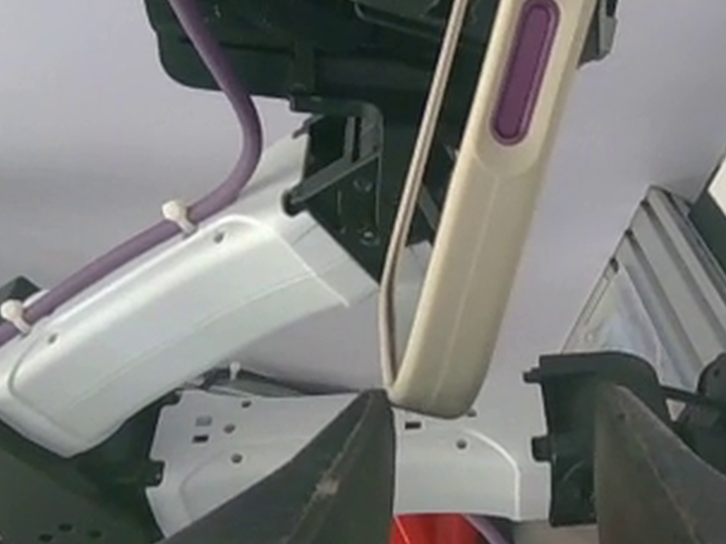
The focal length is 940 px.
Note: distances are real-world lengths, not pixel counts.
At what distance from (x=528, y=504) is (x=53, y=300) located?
23.5cm

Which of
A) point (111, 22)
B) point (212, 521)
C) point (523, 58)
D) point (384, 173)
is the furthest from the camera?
point (111, 22)

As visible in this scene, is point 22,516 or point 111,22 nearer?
point 22,516

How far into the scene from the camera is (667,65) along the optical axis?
69.6 centimetres

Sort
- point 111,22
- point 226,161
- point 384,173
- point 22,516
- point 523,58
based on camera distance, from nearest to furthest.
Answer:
point 523,58
point 384,173
point 22,516
point 111,22
point 226,161

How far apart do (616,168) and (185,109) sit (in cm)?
33.6

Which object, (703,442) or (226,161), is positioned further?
(226,161)

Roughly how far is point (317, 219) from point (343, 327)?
0.454 metres

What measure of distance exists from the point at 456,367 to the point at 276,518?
1.60 inches

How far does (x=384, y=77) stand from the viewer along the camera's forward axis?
0.314 meters

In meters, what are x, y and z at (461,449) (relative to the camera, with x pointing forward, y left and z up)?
(0.446, -0.048, -0.085)

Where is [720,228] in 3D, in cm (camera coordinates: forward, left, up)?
(63.7, -25.3, 3.1)

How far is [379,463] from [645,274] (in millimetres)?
629

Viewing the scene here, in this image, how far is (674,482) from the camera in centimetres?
9.6

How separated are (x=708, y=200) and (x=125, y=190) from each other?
43.7 centimetres

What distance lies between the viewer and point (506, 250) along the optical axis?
120 mm

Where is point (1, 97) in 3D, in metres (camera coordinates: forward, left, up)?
(0.696, 0.249, 0.121)

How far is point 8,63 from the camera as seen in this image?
0.683 metres

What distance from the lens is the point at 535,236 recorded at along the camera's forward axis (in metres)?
0.777

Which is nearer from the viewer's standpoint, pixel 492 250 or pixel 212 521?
pixel 212 521

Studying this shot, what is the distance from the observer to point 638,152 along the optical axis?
2.412 feet

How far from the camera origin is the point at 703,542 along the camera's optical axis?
3.16 inches

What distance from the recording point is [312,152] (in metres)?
0.344
